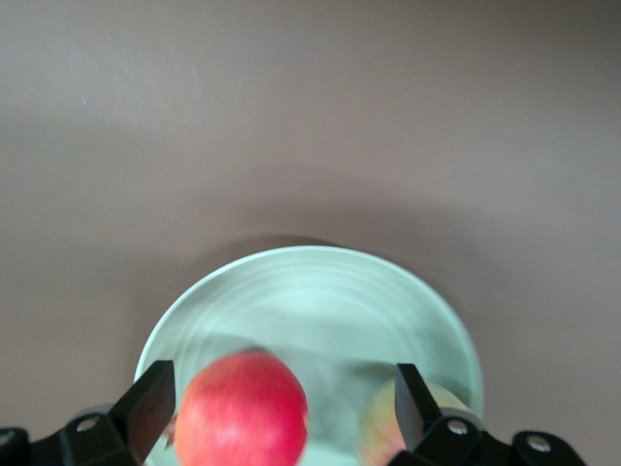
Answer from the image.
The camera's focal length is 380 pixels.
Tell me whether the pale green plate located at (340, 313) or the red apple located at (245, 408) is closer to the end effector's fingertips.
Options: the pale green plate | the red apple
the red apple
